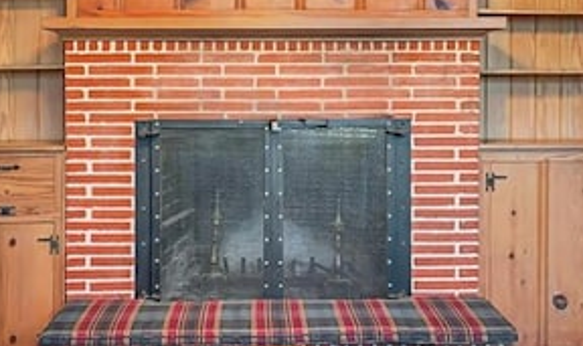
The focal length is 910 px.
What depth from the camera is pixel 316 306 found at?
12.9ft

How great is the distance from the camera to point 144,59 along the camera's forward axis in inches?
168

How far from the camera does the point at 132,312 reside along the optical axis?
3.82 meters

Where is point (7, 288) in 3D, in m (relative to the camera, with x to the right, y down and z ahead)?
(-1.31, 0.53, 4.15)

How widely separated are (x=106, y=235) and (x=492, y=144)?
1888 mm

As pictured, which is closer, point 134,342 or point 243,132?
point 134,342

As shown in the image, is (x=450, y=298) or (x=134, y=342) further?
(x=450, y=298)

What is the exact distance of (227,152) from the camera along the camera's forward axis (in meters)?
4.24

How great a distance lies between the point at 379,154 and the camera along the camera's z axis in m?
4.31

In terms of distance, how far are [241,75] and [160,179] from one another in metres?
0.61

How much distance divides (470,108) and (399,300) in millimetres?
981

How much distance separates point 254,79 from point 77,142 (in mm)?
871

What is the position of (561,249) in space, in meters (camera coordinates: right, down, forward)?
(1.28, 0.36, 4.37)

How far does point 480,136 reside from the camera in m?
4.59

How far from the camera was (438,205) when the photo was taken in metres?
4.34

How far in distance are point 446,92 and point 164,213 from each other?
144 centimetres

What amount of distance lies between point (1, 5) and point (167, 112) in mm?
1129

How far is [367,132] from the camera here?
169 inches

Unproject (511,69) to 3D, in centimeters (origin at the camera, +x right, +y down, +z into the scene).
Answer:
(112, -53, 474)

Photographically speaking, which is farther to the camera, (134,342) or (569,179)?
(569,179)

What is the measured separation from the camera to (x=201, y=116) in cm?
427
